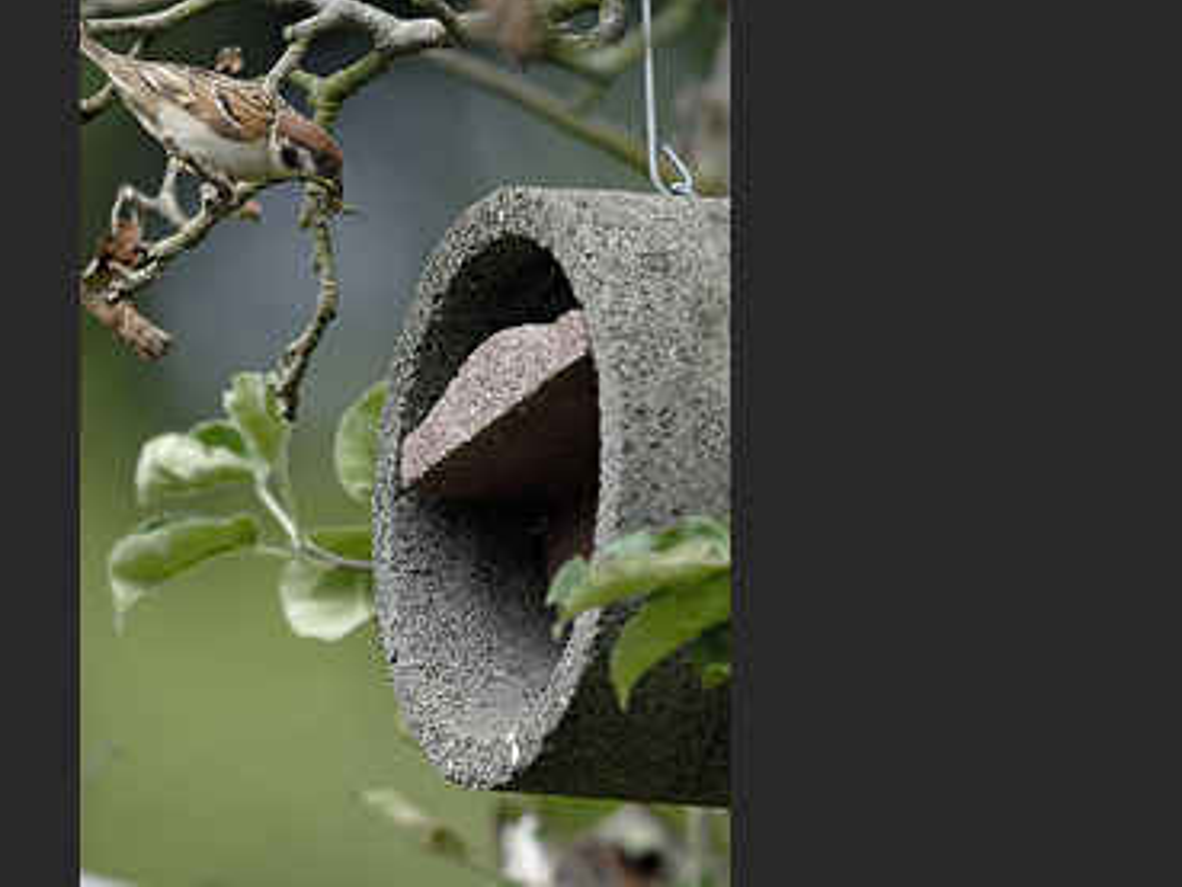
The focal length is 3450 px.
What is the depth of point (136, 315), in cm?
157.3
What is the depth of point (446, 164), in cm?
156.3
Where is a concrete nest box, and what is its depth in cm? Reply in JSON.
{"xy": [549, 478], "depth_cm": 149.6}
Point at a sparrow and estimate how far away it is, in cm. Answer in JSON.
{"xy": [222, 123], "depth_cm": 148.3}
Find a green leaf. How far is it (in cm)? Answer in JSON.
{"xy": [651, 565], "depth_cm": 126.9}
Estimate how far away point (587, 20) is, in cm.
145.4
